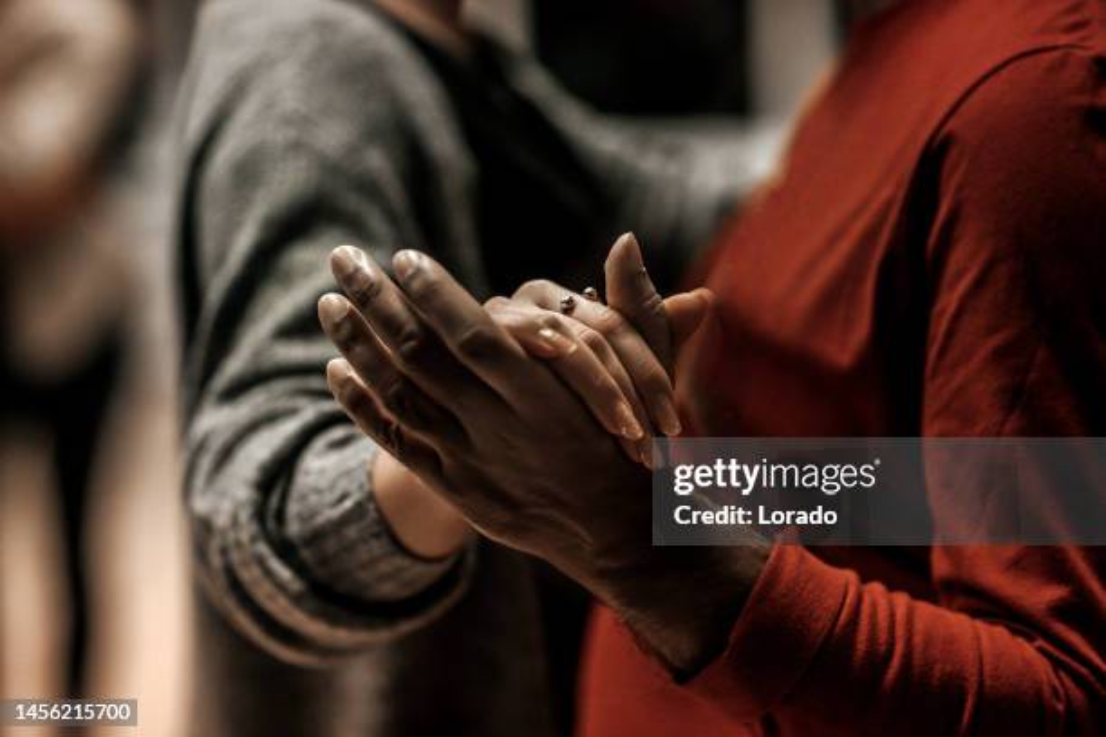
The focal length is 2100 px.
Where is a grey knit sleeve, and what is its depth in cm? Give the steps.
Position in the image: (279, 356)
Endpoints: (284, 53), (306, 660)
Apparent size = √((306 - 284)² + (660 - 53)²) = 607 px
Actual size ≈ 31.7 cm
Depth = focal length · actual size / apparent size = 2100 · 31.7 / 607 = 109.7 cm
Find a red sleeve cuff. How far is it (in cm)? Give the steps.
Position in the image: (774, 634)
Endpoints: (723, 710), (823, 562)
Apparent size = √((823 - 723)² + (710 - 562)²) = 179 px
Actual size ≈ 7.7 cm
Depth = focal length · actual size / apparent size = 2100 · 7.7 / 179 = 90.3 cm
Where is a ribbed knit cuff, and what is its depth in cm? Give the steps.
Position in the image: (351, 526)
Endpoints: (306, 450), (396, 600)
Apparent size = √((396 - 306)² + (600 - 450)²) = 175 px
Actual size ≈ 8.7 cm
Depth = focal length · actual size / apparent size = 2100 · 8.7 / 175 = 104.4 cm
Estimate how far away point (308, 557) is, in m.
1.06
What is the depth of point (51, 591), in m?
1.26
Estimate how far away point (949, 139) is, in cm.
95.8
